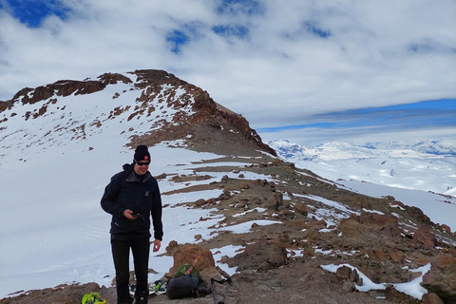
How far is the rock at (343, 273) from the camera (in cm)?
621.3
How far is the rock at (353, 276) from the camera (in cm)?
602.7
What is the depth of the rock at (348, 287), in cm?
579.7
